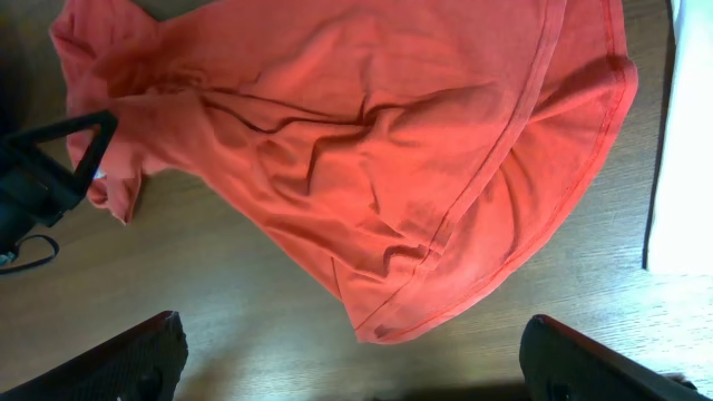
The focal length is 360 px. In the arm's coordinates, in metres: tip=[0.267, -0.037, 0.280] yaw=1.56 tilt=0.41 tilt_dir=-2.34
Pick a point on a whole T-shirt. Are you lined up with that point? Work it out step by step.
Whole T-shirt: pixel (397, 126)
Where the gripper would land: (438, 194)
Offset right in the picture ≈ -0.042 m
Offset up in the picture ≈ 0.066 m
Picture right, in the arm's axes = (cos(yaw), sin(yaw)) = (cos(1.56), sin(1.56)) = (0.011, 1.000)
Picture up, in the arm's axes = (-sin(yaw), cos(yaw)) = (-1.000, 0.011)
Move = offset right * picture right + offset up * picture up = -0.042 * (0.011, 1.000) + 0.066 * (-1.000, 0.011) = (-0.066, -0.041) m
Goal = tip + move = (0.267, -0.037) + (-0.066, -0.041) = (0.201, -0.078) m
Distance to move = sqrt((-0.066)^2 + (-0.041)^2) = 0.078 m
Lined up (within 0.02 m)? 0.078 >= 0.02, so no
